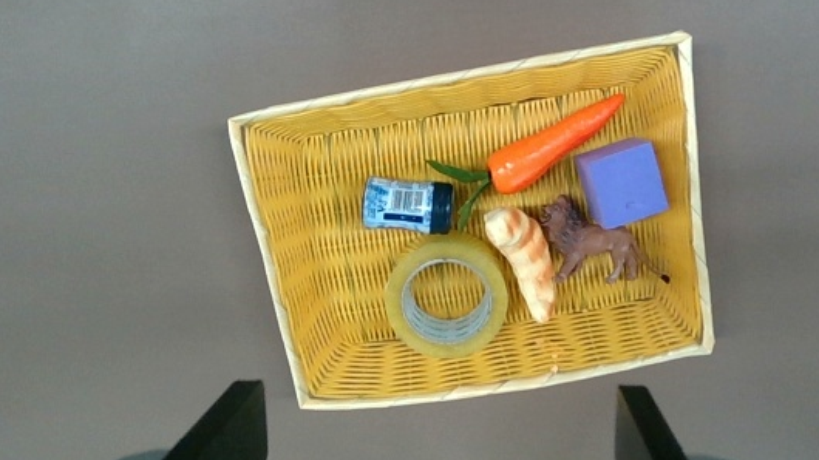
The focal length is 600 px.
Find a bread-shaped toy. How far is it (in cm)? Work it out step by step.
Pixel: (524, 263)
Edge pixels: (512, 269), (548, 249)
Size in the image = √((548 - 512)² + (269 - 249)²) = 41 px
Actual size ≈ 3.9 cm
Depth = focal length × actual size / size in the image = 600 × 3.9 / 41 = 57.1 cm
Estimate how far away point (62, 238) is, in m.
0.578
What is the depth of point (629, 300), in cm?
59.6
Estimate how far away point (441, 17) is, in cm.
54.7
